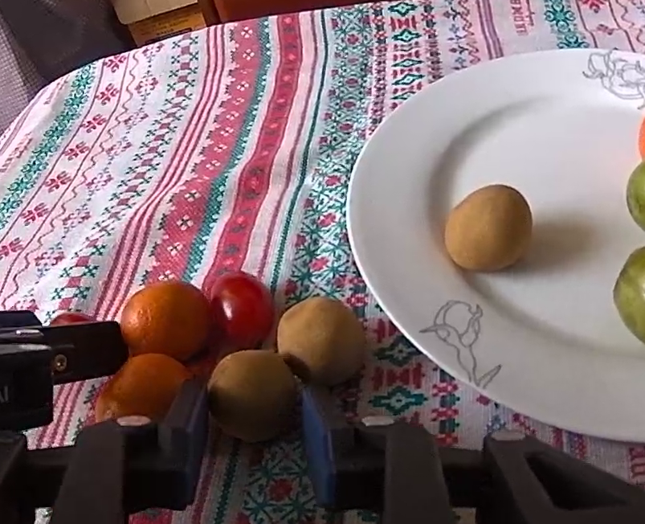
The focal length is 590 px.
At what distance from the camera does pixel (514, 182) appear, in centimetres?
22.6 centimetres.
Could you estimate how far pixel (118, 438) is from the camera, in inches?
3.5 inches.
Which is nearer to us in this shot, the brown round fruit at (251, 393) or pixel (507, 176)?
The brown round fruit at (251, 393).
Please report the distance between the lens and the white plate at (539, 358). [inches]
6.4 inches.
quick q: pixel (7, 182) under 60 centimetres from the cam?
Yes.
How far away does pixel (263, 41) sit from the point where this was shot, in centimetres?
35.2 centimetres.
